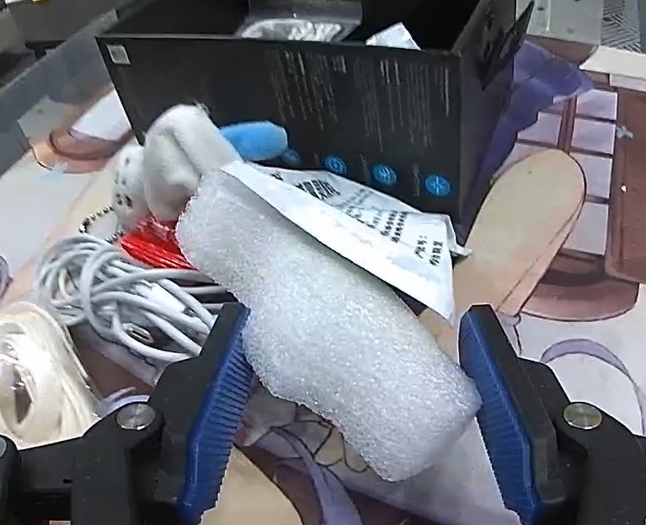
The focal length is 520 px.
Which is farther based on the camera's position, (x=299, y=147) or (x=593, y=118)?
(x=593, y=118)

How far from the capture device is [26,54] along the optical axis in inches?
63.69

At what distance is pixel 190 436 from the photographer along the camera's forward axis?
3.20 inches

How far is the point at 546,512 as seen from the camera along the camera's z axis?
0.068 meters

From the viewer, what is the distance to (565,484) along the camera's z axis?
0.070 m

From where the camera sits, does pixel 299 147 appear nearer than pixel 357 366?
No

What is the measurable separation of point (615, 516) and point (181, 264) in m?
0.165

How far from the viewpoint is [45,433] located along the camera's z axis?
0.485 feet

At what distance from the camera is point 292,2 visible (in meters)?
0.284

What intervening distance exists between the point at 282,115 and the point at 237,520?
148 mm

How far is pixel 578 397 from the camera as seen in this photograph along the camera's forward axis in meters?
0.144

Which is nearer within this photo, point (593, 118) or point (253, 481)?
point (253, 481)

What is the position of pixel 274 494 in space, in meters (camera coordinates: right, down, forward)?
(-0.015, 0.070, 0.144)

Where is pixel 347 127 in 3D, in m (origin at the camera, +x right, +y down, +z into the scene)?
(0.009, -0.050, 0.189)

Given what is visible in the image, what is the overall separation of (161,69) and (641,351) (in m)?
0.222

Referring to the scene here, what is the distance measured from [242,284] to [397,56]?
0.291 feet

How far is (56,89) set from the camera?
0.428 m

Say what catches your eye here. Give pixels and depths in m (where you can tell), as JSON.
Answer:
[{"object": "white foam roll", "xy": [325, 333], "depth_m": 0.105}, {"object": "red packet", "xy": [157, 244], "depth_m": 0.197}, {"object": "white plush toy", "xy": [165, 168], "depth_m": 0.164}, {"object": "open black box", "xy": [359, 114], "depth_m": 0.181}, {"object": "white printed pouch", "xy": [384, 227]}]
